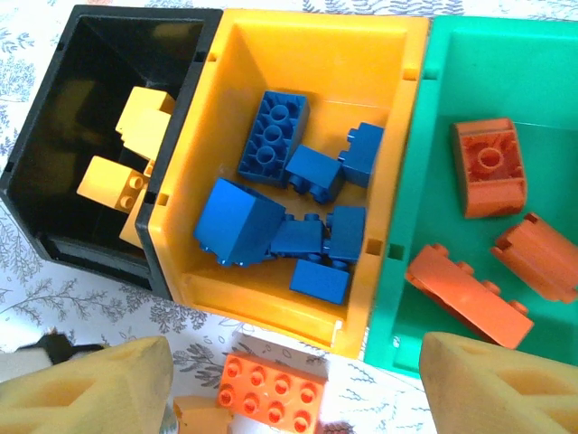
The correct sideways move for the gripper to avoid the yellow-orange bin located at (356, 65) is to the left.
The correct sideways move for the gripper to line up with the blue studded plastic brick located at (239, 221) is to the left.
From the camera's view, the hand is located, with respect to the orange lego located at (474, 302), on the left.
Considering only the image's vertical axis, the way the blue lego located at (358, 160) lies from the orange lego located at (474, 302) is up.
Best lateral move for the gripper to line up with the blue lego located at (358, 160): right.
